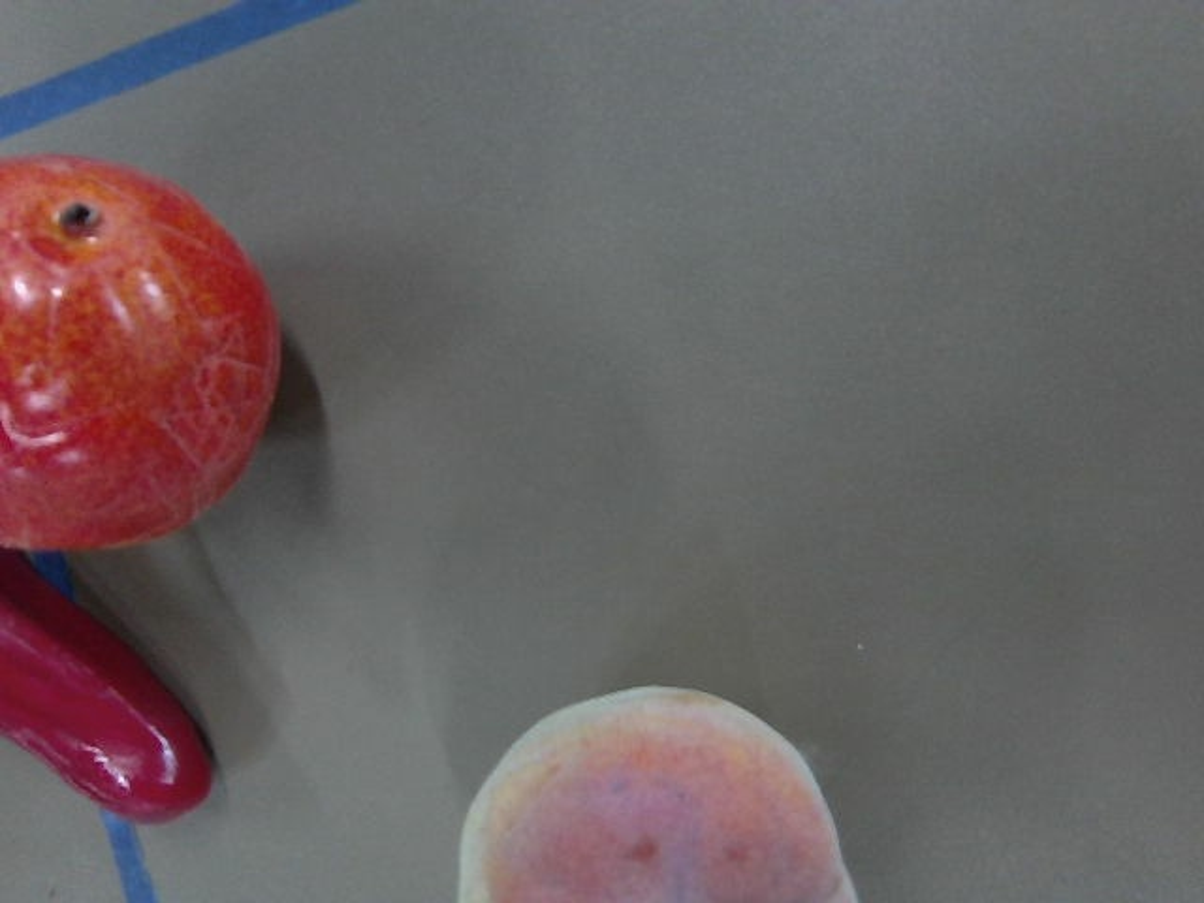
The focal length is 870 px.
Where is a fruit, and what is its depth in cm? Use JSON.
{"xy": [140, 333], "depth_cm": 15.3}
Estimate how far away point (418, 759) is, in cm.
21.7
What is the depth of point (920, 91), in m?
0.181
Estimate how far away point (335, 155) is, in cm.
20.6
